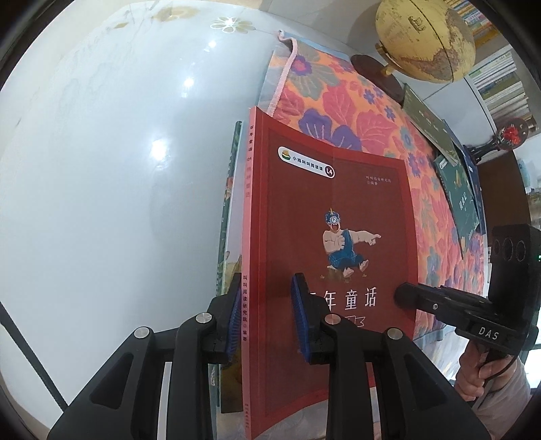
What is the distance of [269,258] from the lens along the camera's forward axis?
11.8 cm

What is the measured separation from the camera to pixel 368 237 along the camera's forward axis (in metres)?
0.156

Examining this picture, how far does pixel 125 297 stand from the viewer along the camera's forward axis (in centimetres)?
12.0

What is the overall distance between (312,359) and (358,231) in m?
0.116

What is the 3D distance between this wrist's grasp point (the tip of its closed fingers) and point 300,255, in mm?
26

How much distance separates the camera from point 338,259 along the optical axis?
0.148m

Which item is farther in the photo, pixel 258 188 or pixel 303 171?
pixel 303 171

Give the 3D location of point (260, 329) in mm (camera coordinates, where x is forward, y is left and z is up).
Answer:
(106, 4, -58)

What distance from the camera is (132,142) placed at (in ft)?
0.465

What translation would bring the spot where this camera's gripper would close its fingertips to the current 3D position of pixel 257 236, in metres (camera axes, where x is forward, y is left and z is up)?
(-0.017, 0.006, 0.029)

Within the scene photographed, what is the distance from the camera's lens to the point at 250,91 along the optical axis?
0.188 m

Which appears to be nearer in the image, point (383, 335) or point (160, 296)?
point (383, 335)

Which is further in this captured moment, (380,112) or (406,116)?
(406,116)

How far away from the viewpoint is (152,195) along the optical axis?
5.55 inches

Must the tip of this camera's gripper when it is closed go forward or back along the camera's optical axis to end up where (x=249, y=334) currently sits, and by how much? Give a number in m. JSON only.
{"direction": "back", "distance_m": 0.031}

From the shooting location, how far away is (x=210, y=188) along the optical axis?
15.6 centimetres

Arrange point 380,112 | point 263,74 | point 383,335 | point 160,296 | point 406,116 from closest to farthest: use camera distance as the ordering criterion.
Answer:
1. point 383,335
2. point 160,296
3. point 263,74
4. point 380,112
5. point 406,116

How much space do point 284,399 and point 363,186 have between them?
0.177 meters

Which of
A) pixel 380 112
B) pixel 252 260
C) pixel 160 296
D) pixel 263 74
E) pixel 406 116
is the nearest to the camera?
pixel 252 260

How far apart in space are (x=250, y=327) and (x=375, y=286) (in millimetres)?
108

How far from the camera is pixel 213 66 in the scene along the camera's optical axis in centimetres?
18.3

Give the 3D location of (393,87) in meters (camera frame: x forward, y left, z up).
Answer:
(0.289, -0.249, 0.275)

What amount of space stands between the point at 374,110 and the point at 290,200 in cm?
23.5

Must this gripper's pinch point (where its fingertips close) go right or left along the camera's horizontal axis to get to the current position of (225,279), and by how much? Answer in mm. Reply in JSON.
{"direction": "left", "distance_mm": 27}

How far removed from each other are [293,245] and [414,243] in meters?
0.124

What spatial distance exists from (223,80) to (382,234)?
0.726ft

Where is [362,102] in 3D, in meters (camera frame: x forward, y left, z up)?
(0.236, -0.134, 0.174)
